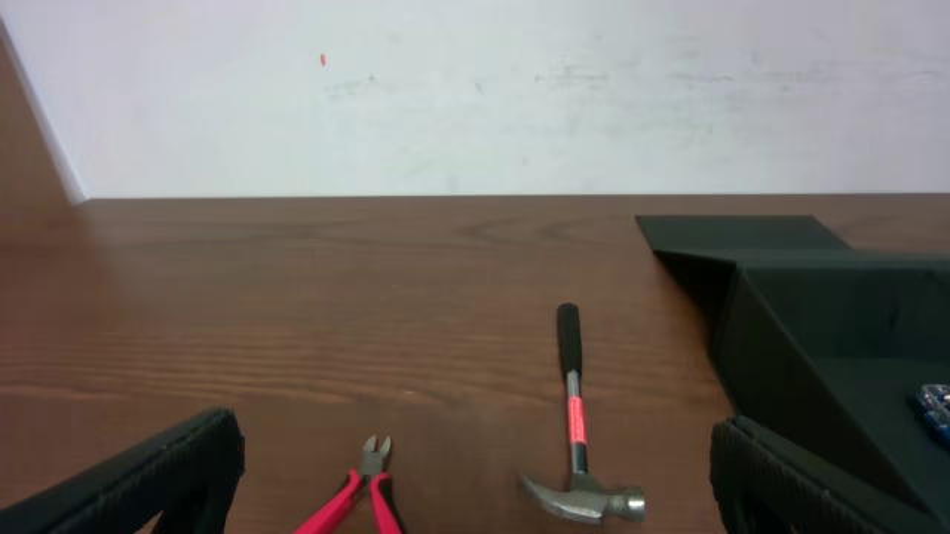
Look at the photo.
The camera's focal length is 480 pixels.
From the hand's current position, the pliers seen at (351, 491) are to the left.
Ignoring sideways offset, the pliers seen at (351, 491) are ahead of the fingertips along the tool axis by 0.11 m.
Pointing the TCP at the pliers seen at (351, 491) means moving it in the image down.
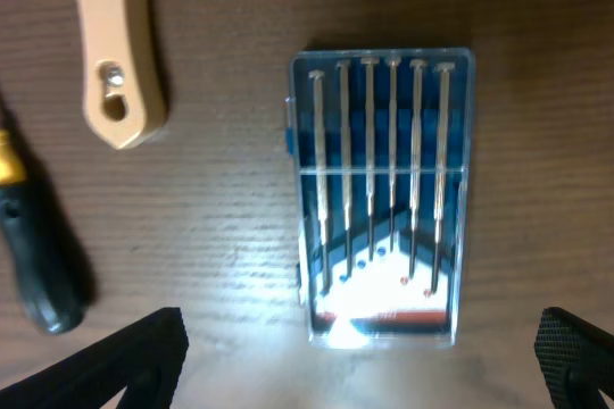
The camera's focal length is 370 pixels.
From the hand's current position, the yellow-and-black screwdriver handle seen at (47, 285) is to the left.
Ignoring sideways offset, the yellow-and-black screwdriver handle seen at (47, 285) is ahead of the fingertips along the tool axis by 0.06 m.
